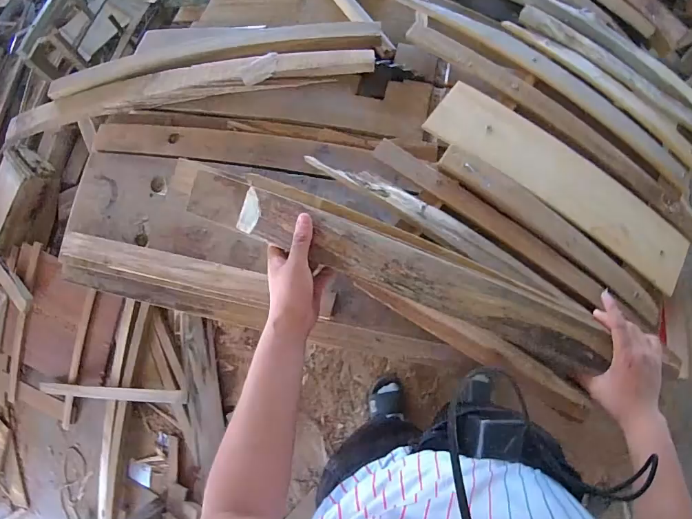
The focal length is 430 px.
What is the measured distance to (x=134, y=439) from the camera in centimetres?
137.6

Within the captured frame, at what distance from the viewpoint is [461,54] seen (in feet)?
1.974

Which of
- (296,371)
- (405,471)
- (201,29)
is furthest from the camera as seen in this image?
(201,29)

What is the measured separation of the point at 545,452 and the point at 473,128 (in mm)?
450

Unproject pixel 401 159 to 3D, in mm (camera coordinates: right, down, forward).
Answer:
(75, -139, 578)

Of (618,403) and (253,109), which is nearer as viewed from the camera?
(618,403)

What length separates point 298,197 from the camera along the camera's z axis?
528 mm

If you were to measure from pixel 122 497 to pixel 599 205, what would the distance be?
180.8 cm

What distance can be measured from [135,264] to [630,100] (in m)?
0.864

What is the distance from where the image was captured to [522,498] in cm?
31.3

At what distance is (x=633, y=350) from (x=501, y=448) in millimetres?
210

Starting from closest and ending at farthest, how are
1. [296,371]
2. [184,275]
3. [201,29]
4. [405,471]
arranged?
[405,471] → [296,371] → [184,275] → [201,29]

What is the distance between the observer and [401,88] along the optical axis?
64.3 cm

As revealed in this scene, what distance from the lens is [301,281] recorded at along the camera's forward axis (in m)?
0.475

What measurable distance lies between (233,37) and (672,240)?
825mm

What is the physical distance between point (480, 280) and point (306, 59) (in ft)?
1.402

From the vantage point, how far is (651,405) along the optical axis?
0.397 meters

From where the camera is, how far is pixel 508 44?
62.5cm

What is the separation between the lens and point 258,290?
604 mm

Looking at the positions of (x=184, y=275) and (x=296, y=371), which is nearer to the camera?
(x=296, y=371)

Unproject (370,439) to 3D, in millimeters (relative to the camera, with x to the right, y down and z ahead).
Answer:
(33, 261, 578)

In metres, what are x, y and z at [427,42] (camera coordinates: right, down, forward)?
(0.124, -0.356, 0.617)

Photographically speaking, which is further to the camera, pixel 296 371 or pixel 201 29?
pixel 201 29
